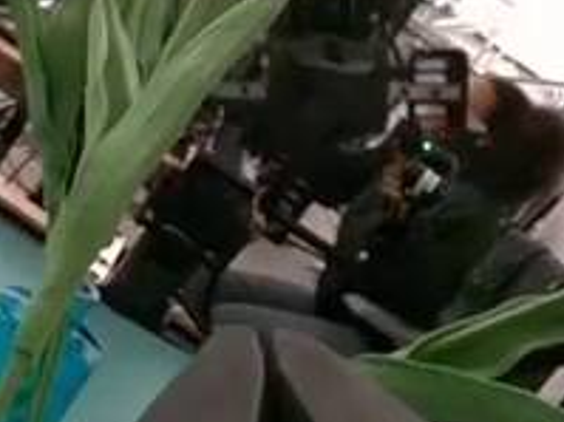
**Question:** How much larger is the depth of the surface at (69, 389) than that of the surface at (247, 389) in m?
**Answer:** The gap is 0.361 meters.

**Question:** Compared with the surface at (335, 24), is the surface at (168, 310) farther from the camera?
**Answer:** Yep.

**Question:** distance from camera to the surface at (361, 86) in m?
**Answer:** 0.558 meters, roughly.

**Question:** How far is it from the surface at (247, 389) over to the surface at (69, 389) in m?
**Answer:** My estimate is 0.382 meters.

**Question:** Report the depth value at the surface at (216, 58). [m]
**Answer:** Roughly 0.221 meters.

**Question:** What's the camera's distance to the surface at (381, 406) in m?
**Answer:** The camera is 0.082 meters from the surface at (381, 406).

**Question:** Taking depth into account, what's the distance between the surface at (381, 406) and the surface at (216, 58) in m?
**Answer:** ~0.152 meters

